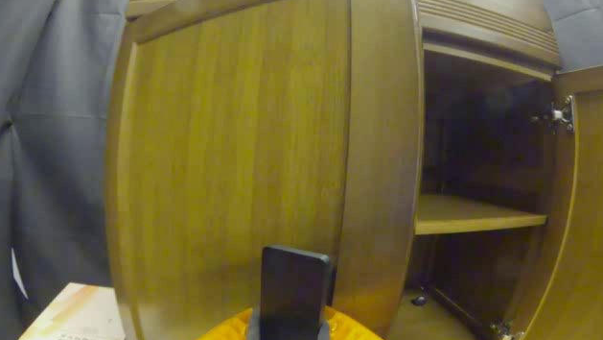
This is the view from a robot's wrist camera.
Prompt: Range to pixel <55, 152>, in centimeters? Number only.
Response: 66.9

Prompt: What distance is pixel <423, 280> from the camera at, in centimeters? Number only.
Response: 69.6

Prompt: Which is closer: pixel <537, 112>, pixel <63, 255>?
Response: pixel <537, 112>

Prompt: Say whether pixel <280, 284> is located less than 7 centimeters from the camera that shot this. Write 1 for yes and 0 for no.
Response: 0

